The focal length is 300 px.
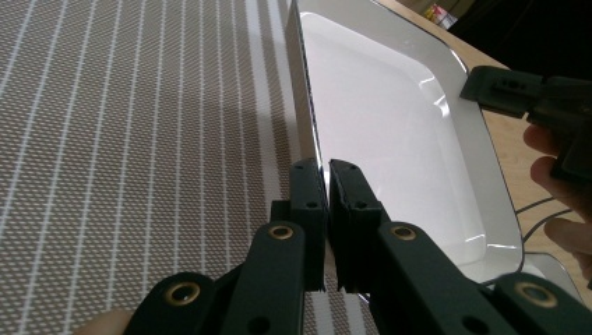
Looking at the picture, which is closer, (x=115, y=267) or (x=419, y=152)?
(x=115, y=267)

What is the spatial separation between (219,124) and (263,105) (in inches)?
1.55

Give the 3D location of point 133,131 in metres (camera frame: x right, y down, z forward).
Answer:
(-0.084, -0.019, 0.157)

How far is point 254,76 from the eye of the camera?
223 mm

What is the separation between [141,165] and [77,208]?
0.03 meters

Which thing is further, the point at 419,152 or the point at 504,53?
the point at 504,53

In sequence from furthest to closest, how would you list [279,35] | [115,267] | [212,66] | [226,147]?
[279,35], [212,66], [226,147], [115,267]

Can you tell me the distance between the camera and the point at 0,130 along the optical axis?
0.418 ft

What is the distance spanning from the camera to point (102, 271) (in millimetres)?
125

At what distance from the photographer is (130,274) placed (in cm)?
12.9

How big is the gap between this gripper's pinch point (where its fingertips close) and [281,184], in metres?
0.08

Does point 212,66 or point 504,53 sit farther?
point 504,53

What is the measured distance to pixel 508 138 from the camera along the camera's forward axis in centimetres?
45.1

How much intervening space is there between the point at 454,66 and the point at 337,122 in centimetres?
11.4

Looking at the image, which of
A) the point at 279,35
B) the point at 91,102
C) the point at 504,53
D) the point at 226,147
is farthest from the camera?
the point at 504,53

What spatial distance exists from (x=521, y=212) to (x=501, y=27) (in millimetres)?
1283

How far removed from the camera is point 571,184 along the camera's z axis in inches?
7.11

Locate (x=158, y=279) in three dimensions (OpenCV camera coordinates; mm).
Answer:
(-61, 50, 134)

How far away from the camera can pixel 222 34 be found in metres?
0.22

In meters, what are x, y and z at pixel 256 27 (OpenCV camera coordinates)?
(-0.033, -0.116, 0.249)

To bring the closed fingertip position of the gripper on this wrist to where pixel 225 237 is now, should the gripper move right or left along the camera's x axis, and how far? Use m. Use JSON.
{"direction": "left", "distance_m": 0.046}

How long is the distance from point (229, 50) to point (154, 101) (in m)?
0.08

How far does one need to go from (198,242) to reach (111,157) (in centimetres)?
5.9

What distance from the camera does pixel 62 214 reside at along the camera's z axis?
0.413ft

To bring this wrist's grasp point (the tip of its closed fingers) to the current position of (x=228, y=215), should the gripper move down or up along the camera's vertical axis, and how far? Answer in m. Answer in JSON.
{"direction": "down", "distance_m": 0.019}

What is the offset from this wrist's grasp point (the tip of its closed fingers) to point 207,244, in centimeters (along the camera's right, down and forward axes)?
(-5.4, 3.1, 3.8)

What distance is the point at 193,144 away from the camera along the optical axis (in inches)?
6.78
